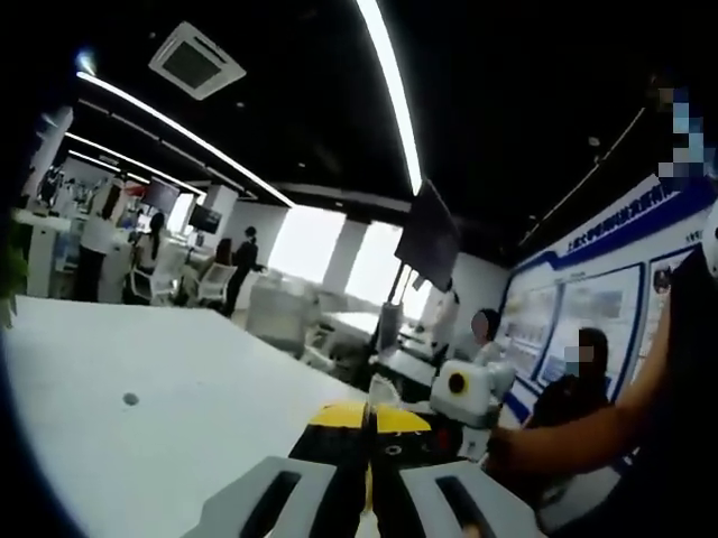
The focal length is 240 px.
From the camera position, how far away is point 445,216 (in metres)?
1.084

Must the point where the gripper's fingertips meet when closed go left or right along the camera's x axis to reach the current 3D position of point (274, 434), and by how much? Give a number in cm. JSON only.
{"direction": "left", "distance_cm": 21.1}

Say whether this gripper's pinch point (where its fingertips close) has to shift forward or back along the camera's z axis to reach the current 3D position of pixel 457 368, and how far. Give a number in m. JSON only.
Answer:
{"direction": "forward", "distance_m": 0.107}

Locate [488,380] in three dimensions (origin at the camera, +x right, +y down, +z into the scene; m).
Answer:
(0.117, 0.088, 0.206)

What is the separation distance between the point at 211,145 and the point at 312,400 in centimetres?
410.5

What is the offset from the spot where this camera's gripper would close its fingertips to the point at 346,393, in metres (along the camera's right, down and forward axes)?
(-0.086, 0.303, 0.653)

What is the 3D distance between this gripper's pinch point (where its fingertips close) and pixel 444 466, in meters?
0.076

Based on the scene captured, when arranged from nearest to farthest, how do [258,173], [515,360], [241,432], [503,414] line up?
[241,432] < [503,414] < [515,360] < [258,173]

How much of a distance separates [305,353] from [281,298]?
1.347ft

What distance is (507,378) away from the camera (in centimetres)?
21.0

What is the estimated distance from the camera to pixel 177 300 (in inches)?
93.89

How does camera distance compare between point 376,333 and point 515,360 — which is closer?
point 376,333

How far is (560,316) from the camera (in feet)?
5.847

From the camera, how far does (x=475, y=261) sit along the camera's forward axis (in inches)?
171.82

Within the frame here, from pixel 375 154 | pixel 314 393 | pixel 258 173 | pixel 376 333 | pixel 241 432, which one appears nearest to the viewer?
pixel 241 432

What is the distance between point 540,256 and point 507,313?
47.89 inches

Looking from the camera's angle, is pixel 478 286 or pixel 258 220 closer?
pixel 478 286

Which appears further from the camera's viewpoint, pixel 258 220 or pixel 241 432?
pixel 258 220

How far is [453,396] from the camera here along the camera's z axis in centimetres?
22.4

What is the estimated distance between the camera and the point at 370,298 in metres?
4.880

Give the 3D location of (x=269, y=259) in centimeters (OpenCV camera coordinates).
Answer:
(-245.6, -80.8, 535.9)

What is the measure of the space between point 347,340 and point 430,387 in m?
1.486

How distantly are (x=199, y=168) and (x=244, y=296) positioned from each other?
11.697 ft

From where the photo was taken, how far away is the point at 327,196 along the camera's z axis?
448.1cm

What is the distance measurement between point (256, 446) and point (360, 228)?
506.4 cm

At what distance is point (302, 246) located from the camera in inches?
209.11

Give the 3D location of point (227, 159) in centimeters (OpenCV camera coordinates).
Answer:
(-250.0, -231.2, 308.2)
